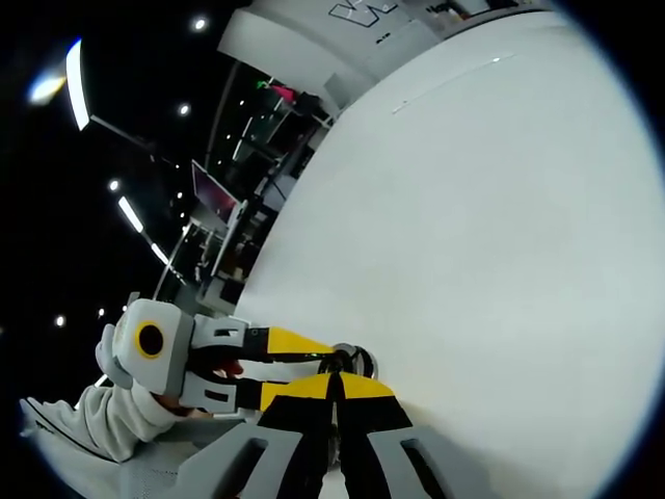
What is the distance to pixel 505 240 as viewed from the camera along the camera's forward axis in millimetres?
101

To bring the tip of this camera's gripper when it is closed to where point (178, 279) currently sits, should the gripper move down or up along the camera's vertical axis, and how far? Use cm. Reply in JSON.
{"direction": "down", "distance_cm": 25.1}

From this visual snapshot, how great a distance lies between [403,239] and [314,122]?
260.6 cm

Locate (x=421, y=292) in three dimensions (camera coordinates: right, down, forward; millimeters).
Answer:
(57, 19, 137)

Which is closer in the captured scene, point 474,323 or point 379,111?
point 474,323

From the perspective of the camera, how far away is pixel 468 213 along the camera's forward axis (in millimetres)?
133

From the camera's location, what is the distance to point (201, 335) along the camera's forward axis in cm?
14.7

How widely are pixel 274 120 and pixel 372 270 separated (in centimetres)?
355.7

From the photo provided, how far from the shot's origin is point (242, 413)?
115mm

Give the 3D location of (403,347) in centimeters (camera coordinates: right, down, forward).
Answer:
(4.3, 5.3, 12.7)

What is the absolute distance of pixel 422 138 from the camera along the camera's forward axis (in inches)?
8.95

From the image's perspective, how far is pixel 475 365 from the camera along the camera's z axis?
0.281ft

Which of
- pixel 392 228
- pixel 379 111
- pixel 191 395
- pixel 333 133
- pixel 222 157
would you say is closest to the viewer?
pixel 191 395

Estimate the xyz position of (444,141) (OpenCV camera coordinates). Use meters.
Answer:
(0.119, -0.133, 0.190)

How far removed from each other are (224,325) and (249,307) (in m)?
0.307

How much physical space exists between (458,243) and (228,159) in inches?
167.37

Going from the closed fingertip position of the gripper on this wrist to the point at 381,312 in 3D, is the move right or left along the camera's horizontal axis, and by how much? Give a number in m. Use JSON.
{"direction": "right", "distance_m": 0.031}

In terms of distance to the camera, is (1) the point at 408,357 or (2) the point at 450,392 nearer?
(2) the point at 450,392

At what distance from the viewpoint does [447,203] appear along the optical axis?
0.154 meters

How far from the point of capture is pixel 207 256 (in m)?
3.414

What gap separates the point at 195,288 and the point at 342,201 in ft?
14.717

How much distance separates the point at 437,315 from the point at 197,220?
4.768 meters

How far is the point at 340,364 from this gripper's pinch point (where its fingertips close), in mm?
6

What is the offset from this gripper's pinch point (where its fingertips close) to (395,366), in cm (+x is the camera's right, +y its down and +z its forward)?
(3.4, 0.3, -0.1)

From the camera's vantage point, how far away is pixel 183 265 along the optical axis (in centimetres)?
370.3

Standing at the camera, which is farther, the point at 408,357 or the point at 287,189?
the point at 287,189

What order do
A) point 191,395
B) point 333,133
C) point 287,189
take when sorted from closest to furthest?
point 191,395, point 333,133, point 287,189
